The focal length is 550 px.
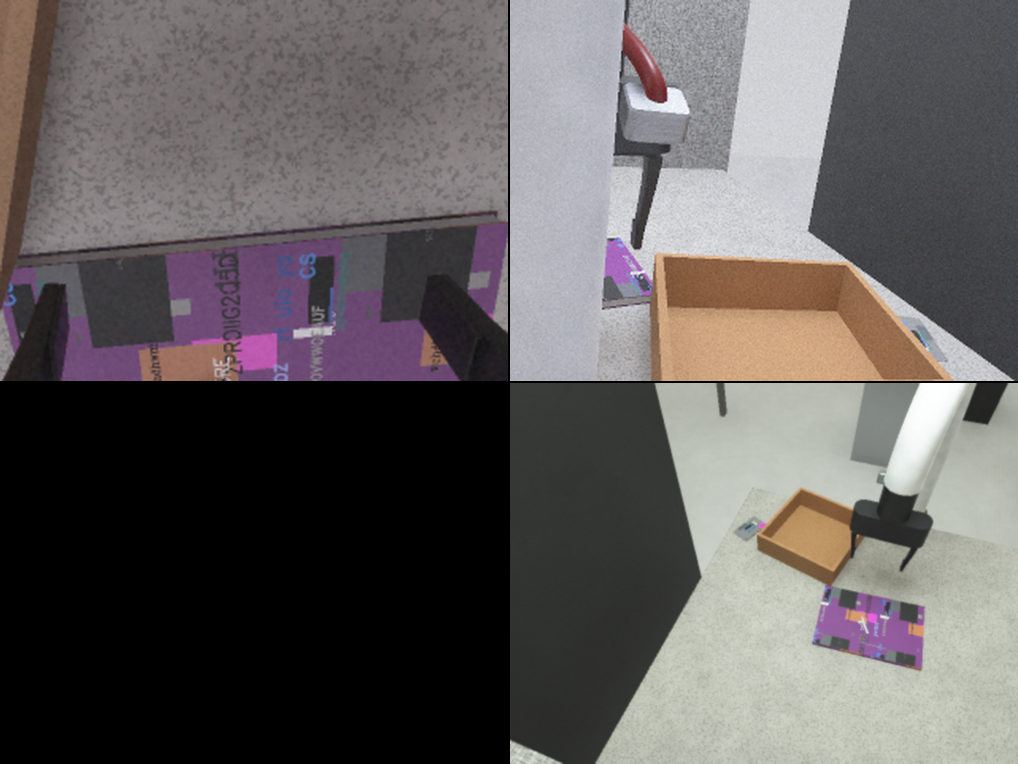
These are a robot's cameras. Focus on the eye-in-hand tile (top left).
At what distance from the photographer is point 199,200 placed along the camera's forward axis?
10.01 inches

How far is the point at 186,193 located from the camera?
25.1 centimetres

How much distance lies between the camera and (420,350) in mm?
311

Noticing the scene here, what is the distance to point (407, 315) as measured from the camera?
29.7 cm

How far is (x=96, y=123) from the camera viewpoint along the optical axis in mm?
225
